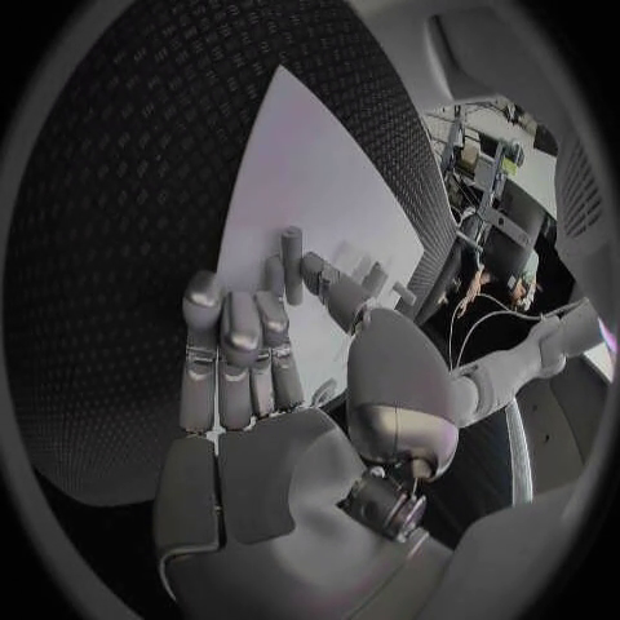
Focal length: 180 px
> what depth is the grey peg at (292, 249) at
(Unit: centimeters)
12.2cm
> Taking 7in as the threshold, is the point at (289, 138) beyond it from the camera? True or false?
false
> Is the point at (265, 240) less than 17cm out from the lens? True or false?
true
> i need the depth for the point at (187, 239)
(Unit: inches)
3.6in
